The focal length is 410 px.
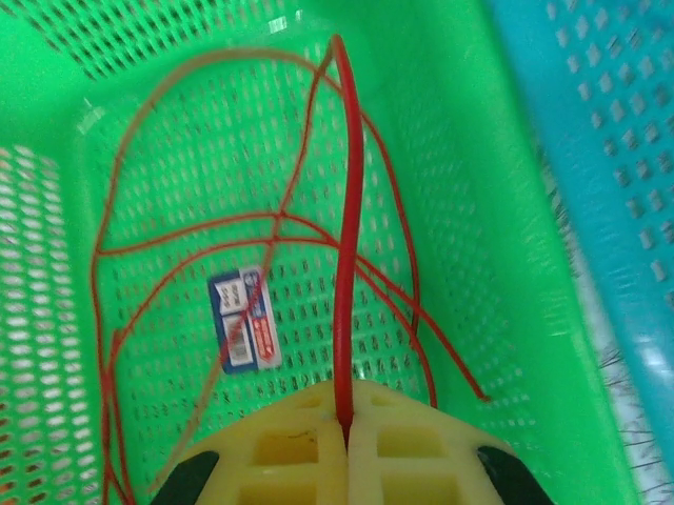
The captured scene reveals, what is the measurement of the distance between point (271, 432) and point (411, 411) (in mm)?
26

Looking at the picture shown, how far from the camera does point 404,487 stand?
60mm

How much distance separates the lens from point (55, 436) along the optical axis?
0.21 meters

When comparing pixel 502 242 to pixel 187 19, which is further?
pixel 187 19

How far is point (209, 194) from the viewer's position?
23.5 cm

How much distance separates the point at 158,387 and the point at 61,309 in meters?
0.07

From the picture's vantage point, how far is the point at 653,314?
0.18m

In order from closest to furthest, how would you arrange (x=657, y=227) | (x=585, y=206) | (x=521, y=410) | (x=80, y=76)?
(x=585, y=206) < (x=521, y=410) < (x=657, y=227) < (x=80, y=76)

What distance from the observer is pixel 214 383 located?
225mm

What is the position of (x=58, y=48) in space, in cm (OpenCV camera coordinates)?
(-15.4, -11.2, 22.2)

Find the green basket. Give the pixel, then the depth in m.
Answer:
(463, 168), 0.124 m

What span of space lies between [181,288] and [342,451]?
193 millimetres

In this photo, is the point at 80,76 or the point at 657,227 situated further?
the point at 80,76

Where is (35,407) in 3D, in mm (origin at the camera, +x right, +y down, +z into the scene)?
(-156, 79, 208)

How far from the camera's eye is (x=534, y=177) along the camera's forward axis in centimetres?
10.3

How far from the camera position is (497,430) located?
147 mm

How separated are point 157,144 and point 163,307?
0.10 meters

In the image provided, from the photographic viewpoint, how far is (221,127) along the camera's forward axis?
23.7 cm

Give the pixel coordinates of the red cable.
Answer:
(349, 231)
